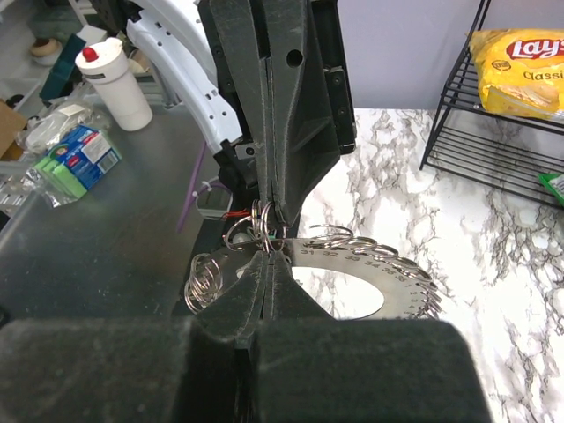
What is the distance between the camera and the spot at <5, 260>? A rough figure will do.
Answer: About 59 centimetres.
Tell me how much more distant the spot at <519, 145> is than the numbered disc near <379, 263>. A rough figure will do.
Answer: Approximately 44 centimetres.
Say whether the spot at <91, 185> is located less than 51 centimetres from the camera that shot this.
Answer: No.
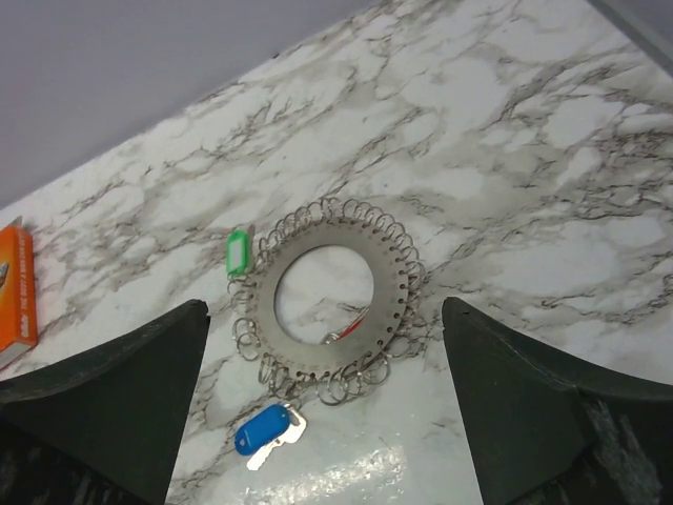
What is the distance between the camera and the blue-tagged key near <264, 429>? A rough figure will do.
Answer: About 30 centimetres.
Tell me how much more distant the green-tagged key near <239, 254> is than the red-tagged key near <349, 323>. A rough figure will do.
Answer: Approximately 7 centimetres.
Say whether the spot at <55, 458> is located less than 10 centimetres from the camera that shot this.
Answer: Yes.
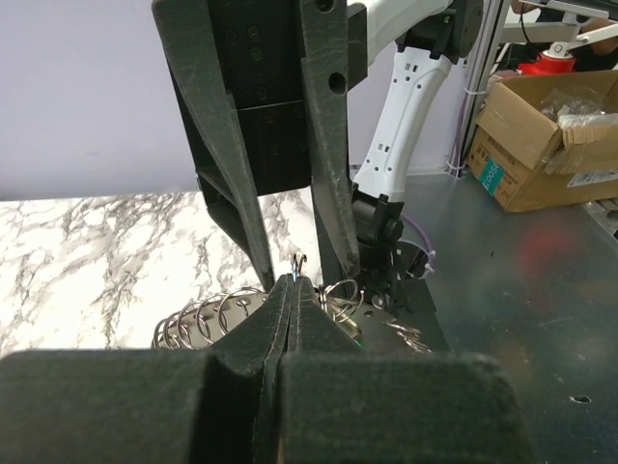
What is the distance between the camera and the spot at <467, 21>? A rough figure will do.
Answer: About 43 centimetres.
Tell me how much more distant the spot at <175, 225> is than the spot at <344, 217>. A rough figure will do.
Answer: Approximately 57 centimetres.
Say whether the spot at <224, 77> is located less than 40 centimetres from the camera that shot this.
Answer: Yes.
